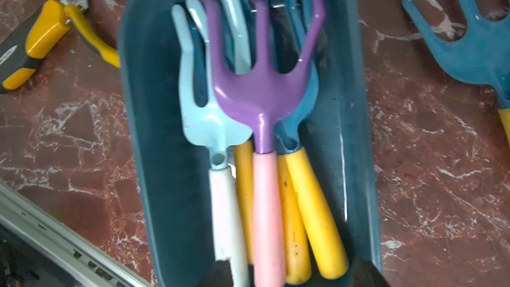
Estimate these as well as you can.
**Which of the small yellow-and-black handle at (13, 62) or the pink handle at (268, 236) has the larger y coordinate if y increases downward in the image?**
The pink handle.

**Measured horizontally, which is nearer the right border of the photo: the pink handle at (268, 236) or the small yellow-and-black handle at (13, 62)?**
The pink handle.

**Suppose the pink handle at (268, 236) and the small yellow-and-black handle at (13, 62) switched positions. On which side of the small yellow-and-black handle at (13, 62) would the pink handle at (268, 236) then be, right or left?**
Left.

